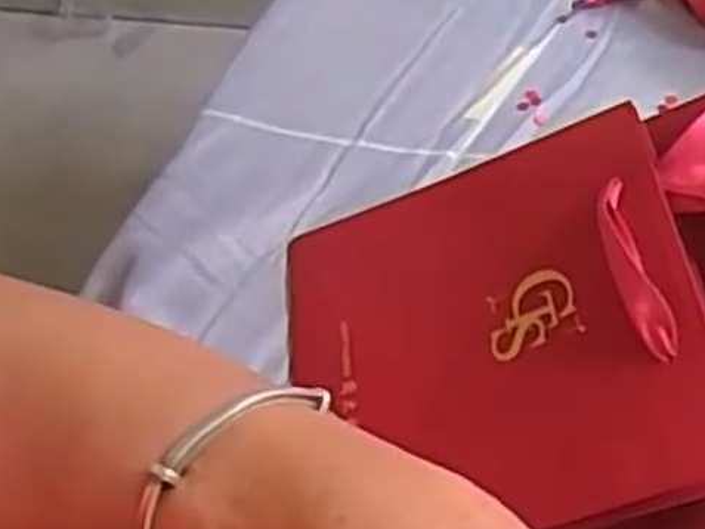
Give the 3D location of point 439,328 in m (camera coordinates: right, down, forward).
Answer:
(0.029, 0.021, 0.348)

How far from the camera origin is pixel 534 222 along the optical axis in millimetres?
347

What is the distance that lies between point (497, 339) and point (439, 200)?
64 millimetres

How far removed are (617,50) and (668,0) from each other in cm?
4.9

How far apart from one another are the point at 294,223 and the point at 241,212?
0.073 feet

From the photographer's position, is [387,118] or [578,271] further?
[387,118]

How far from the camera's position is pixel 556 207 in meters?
0.346

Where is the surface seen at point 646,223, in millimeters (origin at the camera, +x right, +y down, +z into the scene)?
(91, -13, 325)

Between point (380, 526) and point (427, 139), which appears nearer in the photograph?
point (380, 526)

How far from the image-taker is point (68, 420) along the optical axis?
282 mm

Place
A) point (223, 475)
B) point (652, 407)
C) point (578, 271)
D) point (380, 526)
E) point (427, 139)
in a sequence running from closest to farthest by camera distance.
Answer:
1. point (380, 526)
2. point (223, 475)
3. point (652, 407)
4. point (578, 271)
5. point (427, 139)

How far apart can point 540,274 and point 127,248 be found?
0.529 feet

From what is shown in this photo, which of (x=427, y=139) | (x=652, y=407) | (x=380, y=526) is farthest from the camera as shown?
(x=427, y=139)

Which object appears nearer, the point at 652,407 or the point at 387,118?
the point at 652,407

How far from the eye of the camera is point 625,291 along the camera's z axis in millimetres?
308

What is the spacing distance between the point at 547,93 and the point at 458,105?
0.041 m

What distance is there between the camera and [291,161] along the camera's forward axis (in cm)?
44.1

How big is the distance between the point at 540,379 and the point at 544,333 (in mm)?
16

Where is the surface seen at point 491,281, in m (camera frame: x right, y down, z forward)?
(0.045, 0.005, 0.346)

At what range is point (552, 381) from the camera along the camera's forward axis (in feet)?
1.041

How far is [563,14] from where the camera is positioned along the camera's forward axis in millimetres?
506

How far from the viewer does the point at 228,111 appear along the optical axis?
0.457m

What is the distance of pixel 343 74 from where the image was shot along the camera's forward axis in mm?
475
